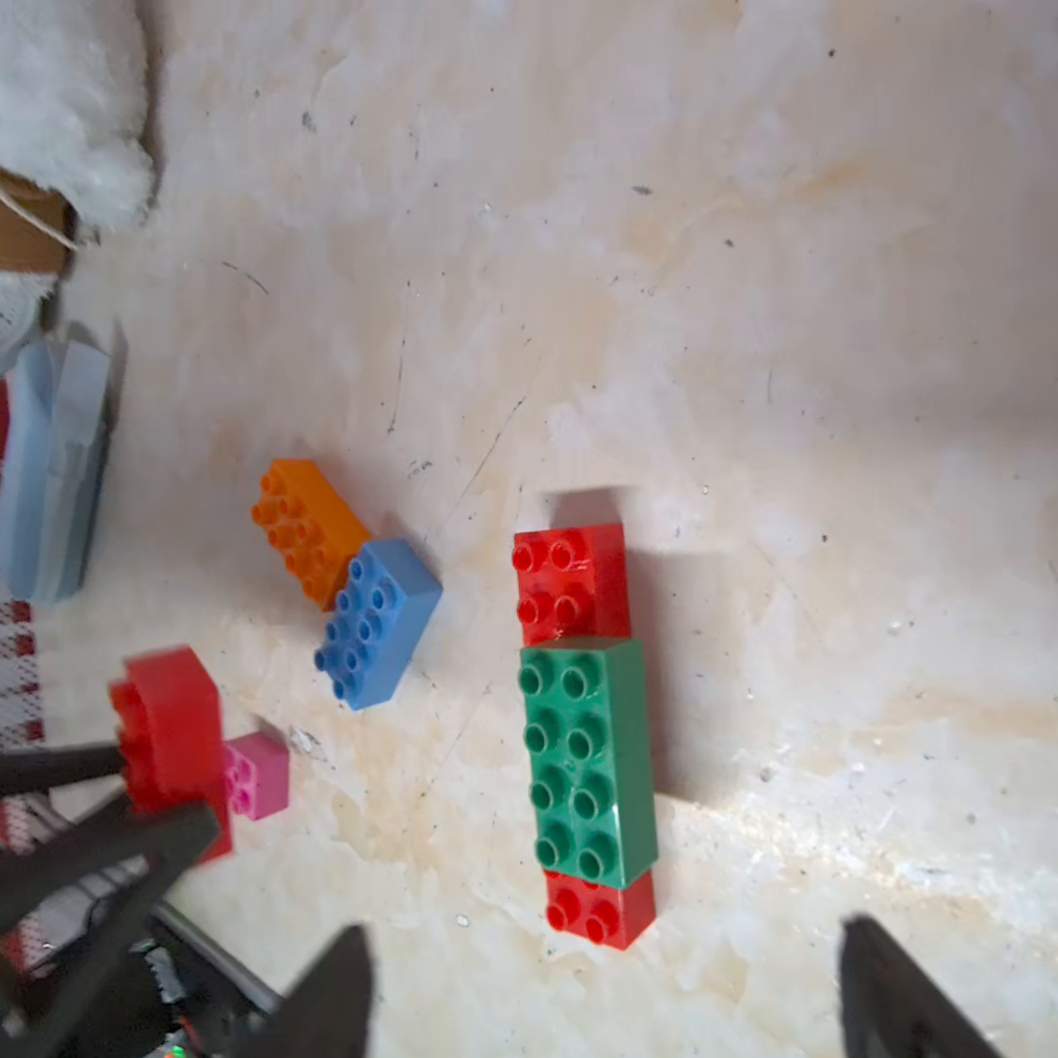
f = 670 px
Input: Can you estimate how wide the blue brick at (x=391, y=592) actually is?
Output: The breadth of the blue brick at (x=391, y=592) is about 1.5 inches.
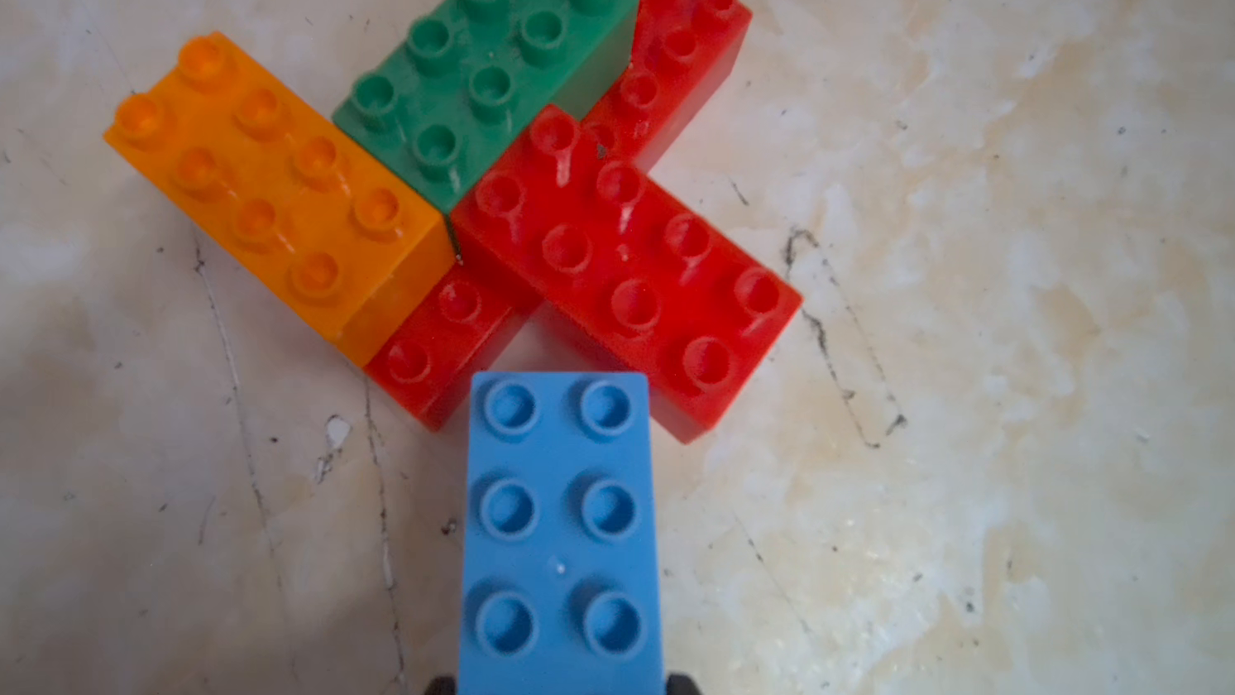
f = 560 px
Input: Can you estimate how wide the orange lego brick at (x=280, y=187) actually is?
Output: The breadth of the orange lego brick at (x=280, y=187) is about 1.2 inches.
